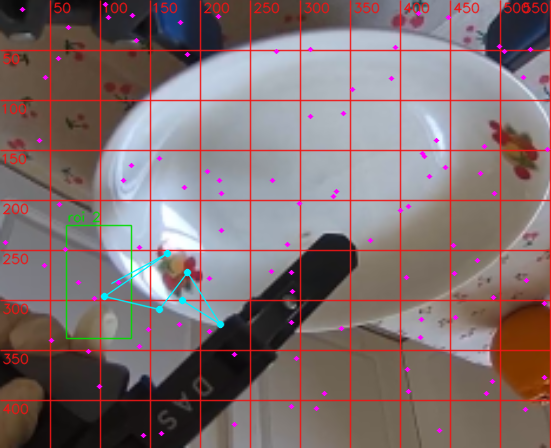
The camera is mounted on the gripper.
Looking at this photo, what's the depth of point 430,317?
406 millimetres
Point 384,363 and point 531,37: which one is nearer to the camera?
point 531,37
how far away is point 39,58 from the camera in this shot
201 millimetres
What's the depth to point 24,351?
171 millimetres
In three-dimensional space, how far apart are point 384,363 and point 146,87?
1259 millimetres
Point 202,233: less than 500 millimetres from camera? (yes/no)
yes
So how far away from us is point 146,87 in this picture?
218 millimetres
